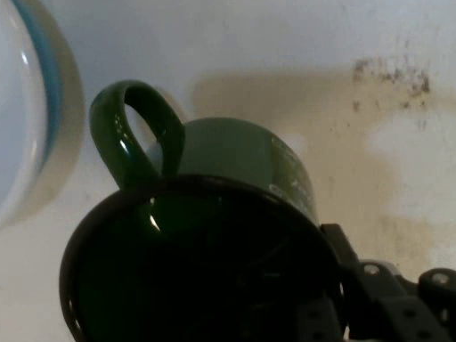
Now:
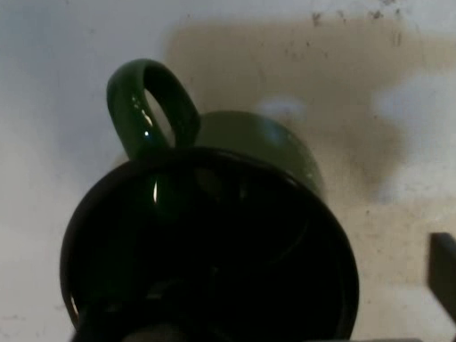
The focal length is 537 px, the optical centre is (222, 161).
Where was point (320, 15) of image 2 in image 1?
[359, 103]
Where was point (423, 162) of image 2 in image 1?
[443, 225]
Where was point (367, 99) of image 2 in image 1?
[397, 171]
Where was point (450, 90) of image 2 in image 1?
out of view
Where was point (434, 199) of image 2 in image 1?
[452, 257]
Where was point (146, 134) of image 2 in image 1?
moved
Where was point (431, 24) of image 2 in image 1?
[450, 114]
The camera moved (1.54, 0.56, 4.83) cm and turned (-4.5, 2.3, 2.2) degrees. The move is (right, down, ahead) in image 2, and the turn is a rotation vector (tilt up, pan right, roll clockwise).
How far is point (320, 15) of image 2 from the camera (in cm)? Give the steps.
Same point in image 1: (359, 103)
Lens distortion: small
Corrected for the turn = (359, 103) rotated by (4.5, -2.3, -2.2) degrees = (335, 56)
Shift in y = 56 - 15 = 41 px
Pixels from centre = 56 - 161 = -105 px
Depth = (focal length * move down - pixels from centre * move ahead) / shift = (537 * 0.56 - (-105) * 4.83) / 41 = (300.72 - (-507.15)) / 41 = 807.87 / 41 = 19.7 cm
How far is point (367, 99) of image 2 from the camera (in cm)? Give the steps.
Same point in image 1: (397, 171)
Lens distortion: small
Corrected for the turn = (397, 171) rotated by (4.5, -2.3, -2.2) degrees = (373, 123)
Shift in y = 123 - 99 = 24 px
Pixels from centre = 123 - 161 = -38 px
Depth = (focal length * move down - pixels from centre * move ahead) / shift = (537 * 0.56 - (-38) * 4.83) / 24 = (300.72 - (-183.54)) / 24 = 484.26 / 24 = 20.2 cm
